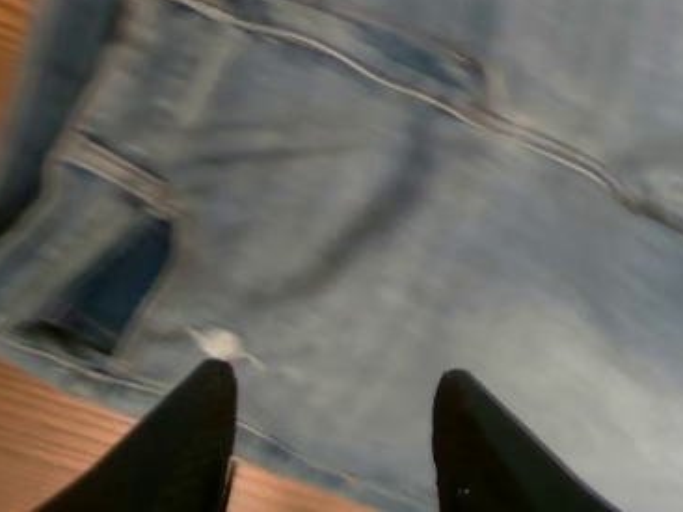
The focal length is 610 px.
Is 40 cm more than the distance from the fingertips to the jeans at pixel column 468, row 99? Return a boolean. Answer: True
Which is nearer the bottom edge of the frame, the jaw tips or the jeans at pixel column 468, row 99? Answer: The jaw tips
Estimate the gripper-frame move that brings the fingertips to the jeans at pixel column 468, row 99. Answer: 6.8 cm to the right, 3.0 cm down and 23.1 cm forward
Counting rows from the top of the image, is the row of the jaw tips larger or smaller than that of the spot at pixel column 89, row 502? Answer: Smaller
